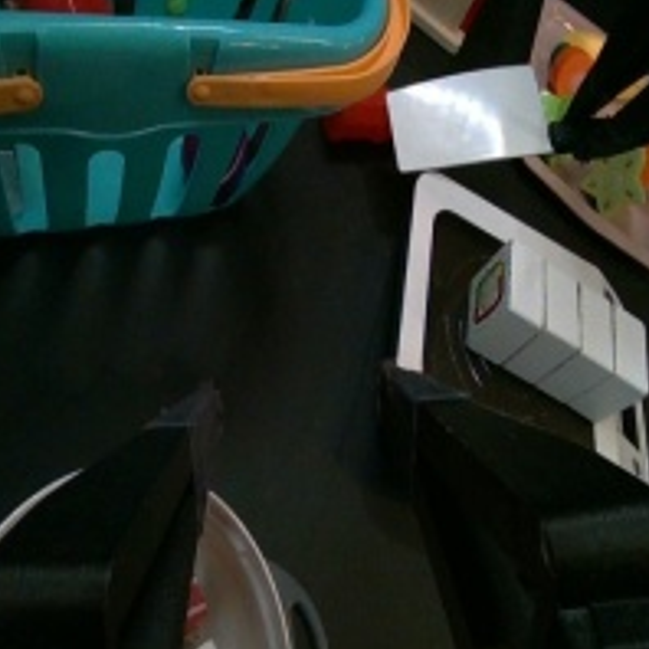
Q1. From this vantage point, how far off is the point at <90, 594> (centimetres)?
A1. Approximately 6.8 centimetres

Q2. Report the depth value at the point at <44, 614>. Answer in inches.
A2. Approximately 2.6 inches

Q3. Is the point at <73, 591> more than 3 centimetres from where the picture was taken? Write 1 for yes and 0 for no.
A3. 1

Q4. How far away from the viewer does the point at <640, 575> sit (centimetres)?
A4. Approximately 7.5 centimetres

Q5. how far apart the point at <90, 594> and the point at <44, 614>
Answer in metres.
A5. Approximately 0.006 metres

